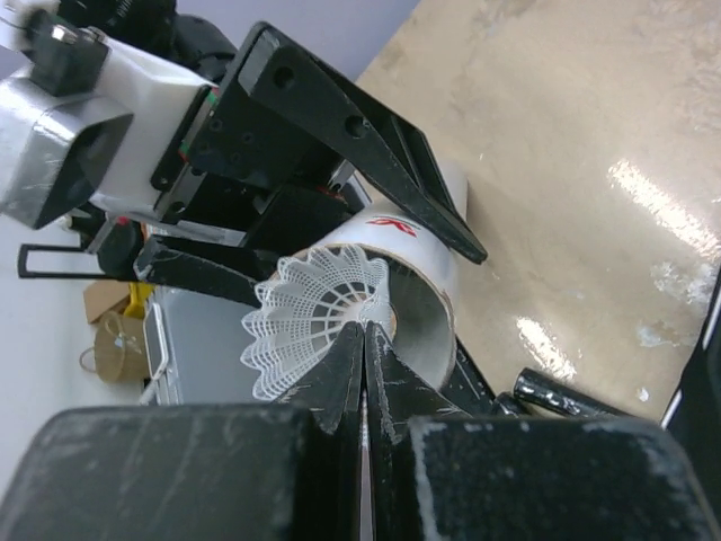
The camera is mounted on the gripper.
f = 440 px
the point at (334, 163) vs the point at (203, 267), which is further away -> The point at (334, 163).
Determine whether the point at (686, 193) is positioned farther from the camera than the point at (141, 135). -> Yes.
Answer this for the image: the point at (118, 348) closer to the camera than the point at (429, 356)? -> No.
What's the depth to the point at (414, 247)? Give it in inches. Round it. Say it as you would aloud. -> Six inches.
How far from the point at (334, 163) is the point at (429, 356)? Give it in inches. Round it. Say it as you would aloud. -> Five inches.
